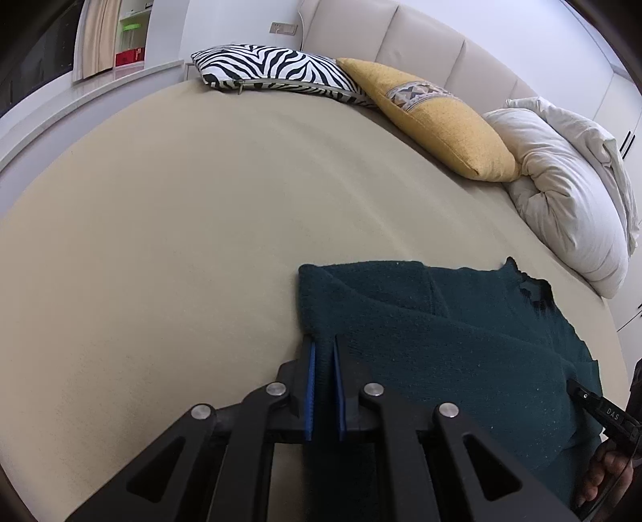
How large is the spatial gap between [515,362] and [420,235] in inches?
5.17

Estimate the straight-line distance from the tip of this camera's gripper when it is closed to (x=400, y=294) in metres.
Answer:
0.054

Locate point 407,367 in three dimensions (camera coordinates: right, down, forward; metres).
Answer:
(0.043, 0.045, 0.112)

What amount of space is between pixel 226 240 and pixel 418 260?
0.437ft

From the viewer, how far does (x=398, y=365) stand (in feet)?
0.365

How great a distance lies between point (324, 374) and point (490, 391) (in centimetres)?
11.3

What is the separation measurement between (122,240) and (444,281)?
0.706 ft

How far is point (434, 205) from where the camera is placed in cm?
23.7

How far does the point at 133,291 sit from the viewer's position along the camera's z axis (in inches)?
3.84

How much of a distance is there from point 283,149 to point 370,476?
25.3 centimetres

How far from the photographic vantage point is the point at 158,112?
213 mm

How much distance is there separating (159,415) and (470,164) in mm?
403

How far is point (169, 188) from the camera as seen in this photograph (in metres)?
0.143

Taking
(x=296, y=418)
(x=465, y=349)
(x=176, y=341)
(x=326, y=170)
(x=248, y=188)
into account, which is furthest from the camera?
(x=326, y=170)

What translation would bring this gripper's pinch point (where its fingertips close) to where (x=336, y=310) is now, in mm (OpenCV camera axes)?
(8, -19, -11)

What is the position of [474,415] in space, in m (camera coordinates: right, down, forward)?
(0.089, 0.080, 0.106)

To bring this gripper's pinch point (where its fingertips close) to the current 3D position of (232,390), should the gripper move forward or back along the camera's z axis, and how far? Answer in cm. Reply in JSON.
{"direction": "back", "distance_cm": 4.1}

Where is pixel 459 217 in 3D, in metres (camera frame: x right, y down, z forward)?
(0.159, -0.069, 0.244)

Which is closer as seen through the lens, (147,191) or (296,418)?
(296,418)

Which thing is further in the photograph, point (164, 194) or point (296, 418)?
point (164, 194)

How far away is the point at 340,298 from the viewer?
0.124 metres

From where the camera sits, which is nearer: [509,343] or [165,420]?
[165,420]

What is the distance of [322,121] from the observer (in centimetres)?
29.1

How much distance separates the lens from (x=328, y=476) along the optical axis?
0.078 metres

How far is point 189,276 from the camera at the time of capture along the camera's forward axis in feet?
0.370

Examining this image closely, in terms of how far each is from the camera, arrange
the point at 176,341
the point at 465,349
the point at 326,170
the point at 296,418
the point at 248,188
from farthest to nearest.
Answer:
the point at 326,170, the point at 248,188, the point at 465,349, the point at 176,341, the point at 296,418

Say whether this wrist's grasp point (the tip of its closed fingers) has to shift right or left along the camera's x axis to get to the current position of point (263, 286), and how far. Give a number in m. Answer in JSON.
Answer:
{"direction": "left", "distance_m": 0.029}
